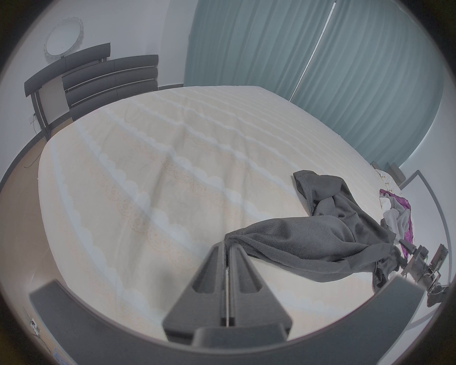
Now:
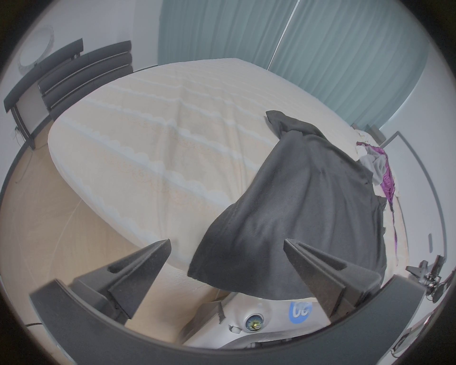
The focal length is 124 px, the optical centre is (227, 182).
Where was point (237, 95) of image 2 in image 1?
[254, 140]
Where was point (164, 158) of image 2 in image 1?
[125, 266]
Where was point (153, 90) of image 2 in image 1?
[147, 127]
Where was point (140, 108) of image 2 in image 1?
[118, 157]
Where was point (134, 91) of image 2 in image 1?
[125, 124]
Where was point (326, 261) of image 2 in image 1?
on the gripper
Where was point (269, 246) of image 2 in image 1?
out of view
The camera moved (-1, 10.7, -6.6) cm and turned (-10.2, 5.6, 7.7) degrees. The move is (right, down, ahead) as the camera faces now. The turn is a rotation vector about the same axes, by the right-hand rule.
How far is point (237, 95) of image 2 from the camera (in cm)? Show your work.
Match in image 1: (254, 140)
Lens distortion: too large to triangulate
Depth ≈ 31.3 cm
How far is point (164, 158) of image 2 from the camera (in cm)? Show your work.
Match in image 1: (125, 266)
Lens distortion: too large to triangulate
Depth ≈ 15.0 cm
